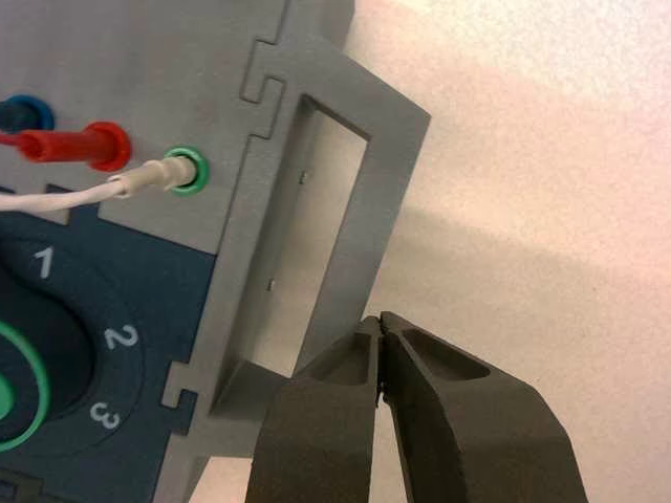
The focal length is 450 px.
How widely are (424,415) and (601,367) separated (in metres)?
0.186

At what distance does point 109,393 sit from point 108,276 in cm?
3.9

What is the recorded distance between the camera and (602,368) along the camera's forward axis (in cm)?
22.7

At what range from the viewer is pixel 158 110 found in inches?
4.95

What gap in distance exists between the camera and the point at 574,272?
0.717 feet

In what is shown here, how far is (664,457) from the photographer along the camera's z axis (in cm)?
23.5

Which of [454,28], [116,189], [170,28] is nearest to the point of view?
[116,189]

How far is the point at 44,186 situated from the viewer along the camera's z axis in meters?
0.132

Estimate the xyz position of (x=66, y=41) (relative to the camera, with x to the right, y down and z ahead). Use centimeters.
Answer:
(-7.3, -5.8, 12.4)

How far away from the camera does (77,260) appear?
0.136 metres

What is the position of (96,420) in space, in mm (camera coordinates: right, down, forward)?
(-77, 55, 146)

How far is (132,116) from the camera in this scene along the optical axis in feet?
0.415

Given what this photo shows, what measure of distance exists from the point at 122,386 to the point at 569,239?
20.3cm

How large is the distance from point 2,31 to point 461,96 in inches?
6.74

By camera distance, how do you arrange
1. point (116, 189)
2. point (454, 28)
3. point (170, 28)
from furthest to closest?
point (454, 28) > point (170, 28) > point (116, 189)

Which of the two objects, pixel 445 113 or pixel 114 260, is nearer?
pixel 114 260

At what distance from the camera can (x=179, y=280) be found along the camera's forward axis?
136 mm

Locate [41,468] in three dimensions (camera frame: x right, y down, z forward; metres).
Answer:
(-0.098, 0.073, 0.151)

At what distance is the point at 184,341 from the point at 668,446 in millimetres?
259

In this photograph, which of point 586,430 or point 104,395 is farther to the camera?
point 586,430

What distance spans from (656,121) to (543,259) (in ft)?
0.269

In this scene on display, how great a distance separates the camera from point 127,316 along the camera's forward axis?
13.9cm
